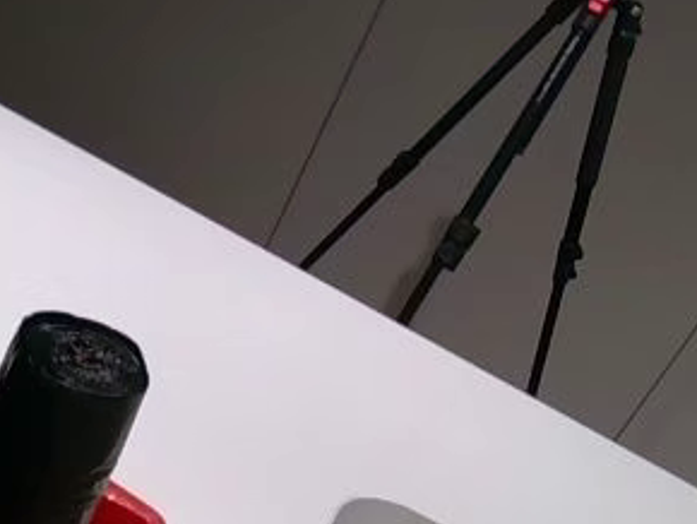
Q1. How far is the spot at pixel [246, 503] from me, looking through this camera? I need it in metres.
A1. 0.57

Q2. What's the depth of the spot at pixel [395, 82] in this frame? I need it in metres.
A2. 2.06

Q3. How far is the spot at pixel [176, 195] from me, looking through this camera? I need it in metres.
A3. 2.24

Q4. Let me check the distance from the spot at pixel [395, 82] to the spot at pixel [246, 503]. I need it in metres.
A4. 1.58

